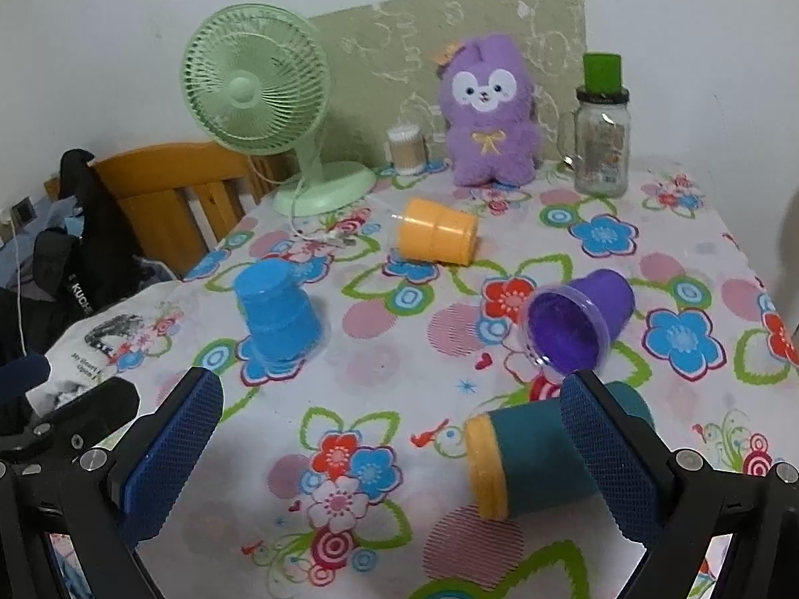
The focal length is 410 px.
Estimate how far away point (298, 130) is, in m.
0.524
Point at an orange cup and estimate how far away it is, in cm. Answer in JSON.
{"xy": [437, 230], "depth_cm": 40.4}
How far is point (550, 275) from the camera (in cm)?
38.7
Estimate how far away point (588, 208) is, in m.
0.479
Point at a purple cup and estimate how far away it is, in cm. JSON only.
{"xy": [576, 326], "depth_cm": 31.7}
